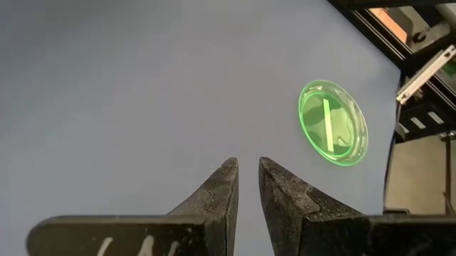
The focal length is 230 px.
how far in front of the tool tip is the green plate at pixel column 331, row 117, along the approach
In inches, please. Counting only the direction the gripper points, the green plate at pixel column 331, row 117 is ahead of the jaw tips by 11.4 inches.
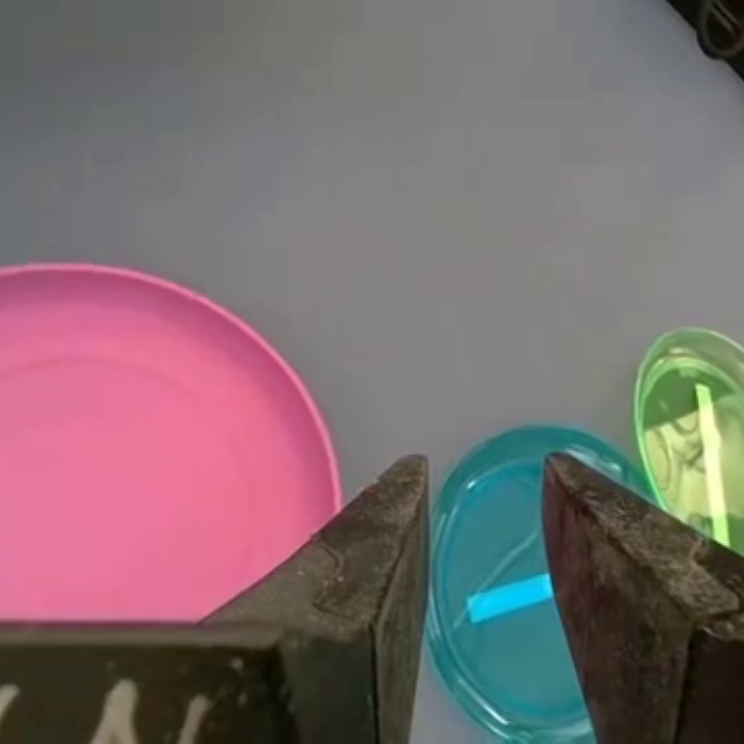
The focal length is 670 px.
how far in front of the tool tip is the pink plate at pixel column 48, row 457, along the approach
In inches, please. Counting only the direction the gripper points, the pink plate at pixel column 48, row 457 is ahead of the jaw tips by 4.9 inches.
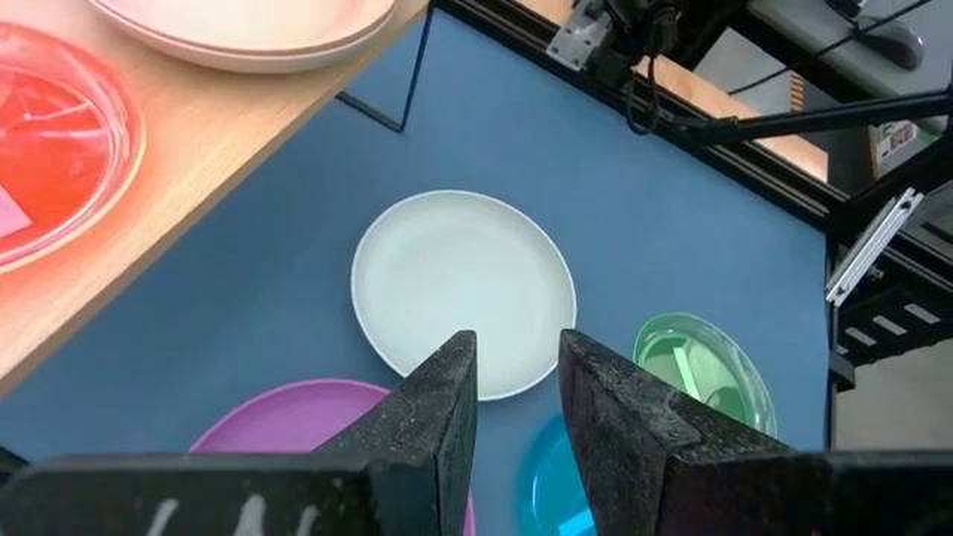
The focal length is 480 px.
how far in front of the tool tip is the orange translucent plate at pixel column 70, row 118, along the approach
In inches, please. Counting only the direction the gripper points, the orange translucent plate at pixel column 70, row 118 is ahead of the jaw tips by 5.9 inches.
